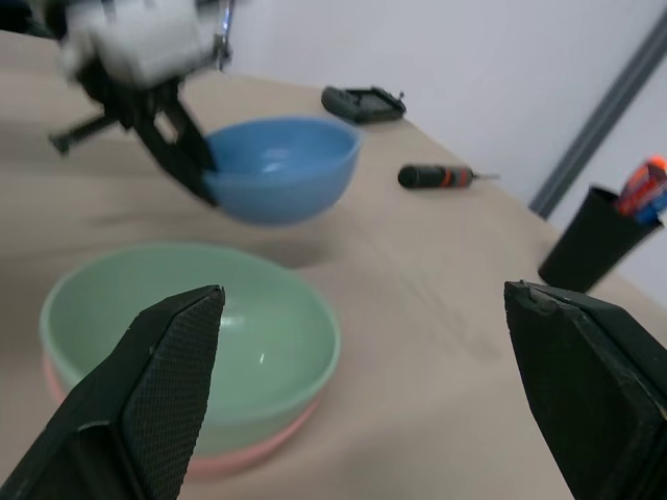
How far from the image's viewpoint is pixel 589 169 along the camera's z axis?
0.85 meters

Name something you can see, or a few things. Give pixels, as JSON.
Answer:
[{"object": "green bowl", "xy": [266, 339]}]

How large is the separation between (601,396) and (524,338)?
26mm

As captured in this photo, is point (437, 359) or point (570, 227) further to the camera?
point (570, 227)

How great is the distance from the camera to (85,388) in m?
0.06

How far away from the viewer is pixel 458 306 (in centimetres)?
40.9

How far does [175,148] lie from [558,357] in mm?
261

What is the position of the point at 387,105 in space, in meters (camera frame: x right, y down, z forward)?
(0.123, -0.292, 0.832)

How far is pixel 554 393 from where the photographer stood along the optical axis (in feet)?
0.25

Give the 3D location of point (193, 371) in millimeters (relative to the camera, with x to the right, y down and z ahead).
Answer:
(-26, 24, 81)

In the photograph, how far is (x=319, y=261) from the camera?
1.257ft

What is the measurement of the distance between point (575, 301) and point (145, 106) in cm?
25.4

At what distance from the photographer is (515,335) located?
0.310 ft

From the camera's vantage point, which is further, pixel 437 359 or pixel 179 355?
pixel 437 359

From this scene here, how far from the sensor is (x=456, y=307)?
408 millimetres

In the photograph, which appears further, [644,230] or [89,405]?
[644,230]

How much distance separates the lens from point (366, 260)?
41.4cm

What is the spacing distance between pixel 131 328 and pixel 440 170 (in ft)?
1.86
